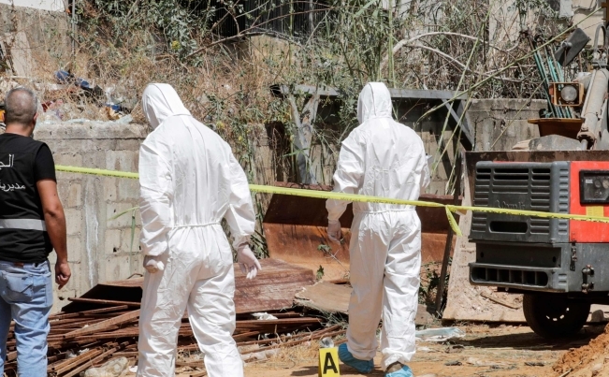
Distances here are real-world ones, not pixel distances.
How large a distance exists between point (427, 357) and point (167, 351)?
213 inches

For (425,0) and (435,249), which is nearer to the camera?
(435,249)

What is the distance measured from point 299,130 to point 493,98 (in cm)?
453

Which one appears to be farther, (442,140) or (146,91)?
(442,140)

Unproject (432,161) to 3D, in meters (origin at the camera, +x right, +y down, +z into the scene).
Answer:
(1.48, -0.31, 24.84)

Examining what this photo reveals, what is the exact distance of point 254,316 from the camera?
57.2ft

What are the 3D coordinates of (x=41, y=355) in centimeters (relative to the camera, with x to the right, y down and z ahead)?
(-128, 81, 1053)

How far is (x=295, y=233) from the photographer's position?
21.4 m

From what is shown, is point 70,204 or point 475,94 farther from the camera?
point 475,94

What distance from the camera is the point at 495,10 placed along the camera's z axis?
30887 mm

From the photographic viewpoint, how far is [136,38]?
2363 cm

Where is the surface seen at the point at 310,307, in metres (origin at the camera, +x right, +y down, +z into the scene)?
(0.05, 0.99, 17.87)

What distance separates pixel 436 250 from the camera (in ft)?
67.3

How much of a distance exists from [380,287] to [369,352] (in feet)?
2.27

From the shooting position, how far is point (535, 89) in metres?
29.0

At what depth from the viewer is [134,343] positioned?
1569cm

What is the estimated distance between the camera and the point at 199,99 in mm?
22723

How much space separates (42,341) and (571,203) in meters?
5.63

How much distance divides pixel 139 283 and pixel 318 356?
1.79m

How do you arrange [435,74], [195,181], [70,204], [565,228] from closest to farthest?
1. [195,181]
2. [565,228]
3. [70,204]
4. [435,74]

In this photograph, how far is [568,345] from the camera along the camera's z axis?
16.6 metres

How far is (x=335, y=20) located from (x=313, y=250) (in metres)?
4.57

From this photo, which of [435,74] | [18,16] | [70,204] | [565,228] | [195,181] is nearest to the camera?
[195,181]
